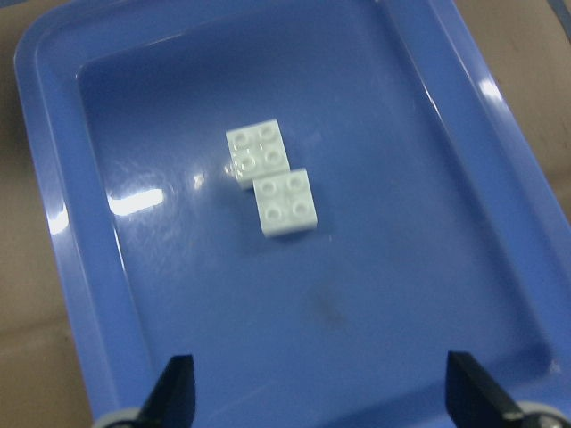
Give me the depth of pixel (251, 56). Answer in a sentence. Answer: The distance between the lens and pixel (251, 56) is 278 millimetres.
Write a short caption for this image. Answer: Two white toy bricks in a blue tray, seen from above a gripper.
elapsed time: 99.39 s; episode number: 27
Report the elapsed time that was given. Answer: The elapsed time is 99.39 s.
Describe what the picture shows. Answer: Two small white studded blocks lie close together in a blue tray, with the dark tips of a gripper at the bottom edge of the view.
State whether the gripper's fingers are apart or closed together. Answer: Apart
